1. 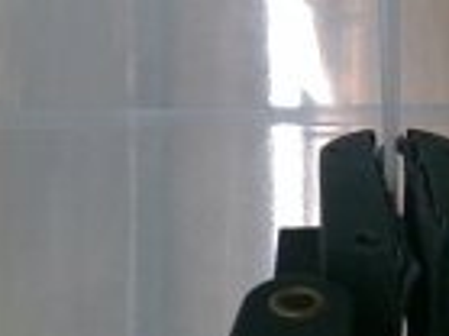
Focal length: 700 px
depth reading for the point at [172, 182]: 30.0 centimetres.
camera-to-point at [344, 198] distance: 9.4 centimetres.
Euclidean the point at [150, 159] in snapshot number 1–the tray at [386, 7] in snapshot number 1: 11.6 centimetres.
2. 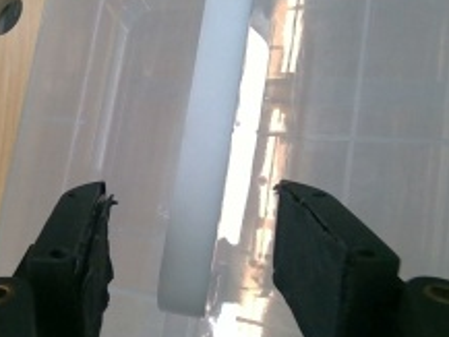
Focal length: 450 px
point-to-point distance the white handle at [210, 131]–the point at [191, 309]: 4.3 centimetres.
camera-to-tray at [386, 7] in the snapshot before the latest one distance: 26.6 centimetres.
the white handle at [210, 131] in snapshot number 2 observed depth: 11.2 centimetres.
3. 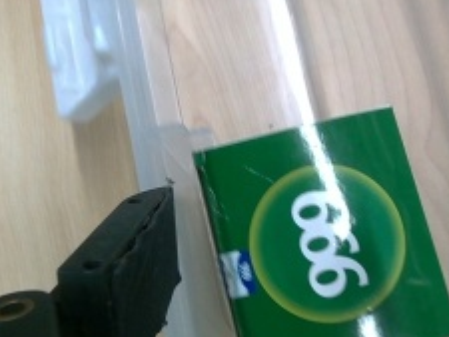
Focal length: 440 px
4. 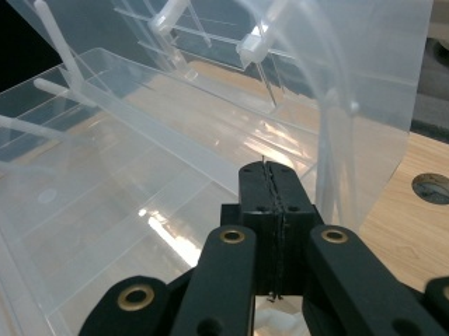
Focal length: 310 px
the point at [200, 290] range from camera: 5.5 centimetres.
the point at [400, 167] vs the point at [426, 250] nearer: The point at [426, 250].
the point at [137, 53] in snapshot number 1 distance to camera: 30.6 centimetres.
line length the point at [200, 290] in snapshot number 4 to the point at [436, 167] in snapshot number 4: 41.3 centimetres.
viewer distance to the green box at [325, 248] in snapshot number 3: 14.5 centimetres.
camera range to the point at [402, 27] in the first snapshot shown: 26.7 centimetres.
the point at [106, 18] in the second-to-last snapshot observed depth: 14.9 centimetres.
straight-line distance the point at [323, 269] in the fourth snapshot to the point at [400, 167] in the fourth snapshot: 37.7 centimetres.
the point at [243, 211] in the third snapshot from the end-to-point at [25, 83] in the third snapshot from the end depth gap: 8.8 centimetres.
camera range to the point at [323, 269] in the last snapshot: 6.3 centimetres.
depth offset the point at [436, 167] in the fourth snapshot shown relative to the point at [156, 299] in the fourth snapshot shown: 31.2 centimetres.
